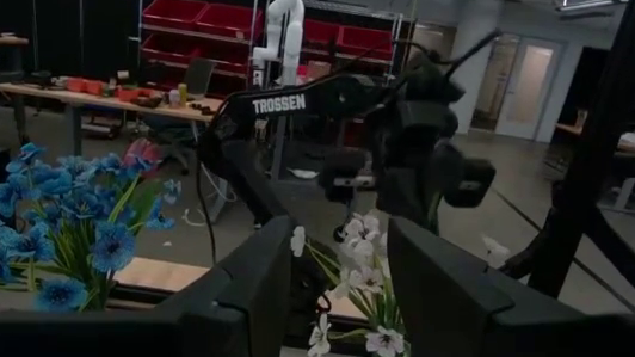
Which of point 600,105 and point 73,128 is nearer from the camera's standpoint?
point 600,105

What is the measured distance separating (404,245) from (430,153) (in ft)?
1.172

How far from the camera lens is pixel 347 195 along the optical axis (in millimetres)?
443

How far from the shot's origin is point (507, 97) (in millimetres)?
5498

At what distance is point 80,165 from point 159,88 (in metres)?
3.128

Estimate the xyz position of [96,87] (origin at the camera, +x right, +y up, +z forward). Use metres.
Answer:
(-1.599, 0.655, 2.721)

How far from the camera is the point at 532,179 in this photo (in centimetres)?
498.6

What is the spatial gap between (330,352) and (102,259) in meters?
0.437

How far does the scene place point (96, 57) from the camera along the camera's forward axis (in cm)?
427.0

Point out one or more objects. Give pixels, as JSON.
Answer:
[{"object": "white flowers", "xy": [359, 274]}]

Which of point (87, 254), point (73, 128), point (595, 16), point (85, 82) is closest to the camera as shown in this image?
point (87, 254)

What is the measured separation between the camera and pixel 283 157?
10.385 feet

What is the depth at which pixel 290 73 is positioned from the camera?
2546 mm

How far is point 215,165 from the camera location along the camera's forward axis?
2.064 ft

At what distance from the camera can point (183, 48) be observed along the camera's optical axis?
11.960 ft

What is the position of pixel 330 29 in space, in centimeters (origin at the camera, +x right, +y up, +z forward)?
(12.1, 146.0, 374.7)

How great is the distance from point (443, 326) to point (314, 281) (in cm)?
53.3

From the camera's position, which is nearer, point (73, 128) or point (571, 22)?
point (73, 128)
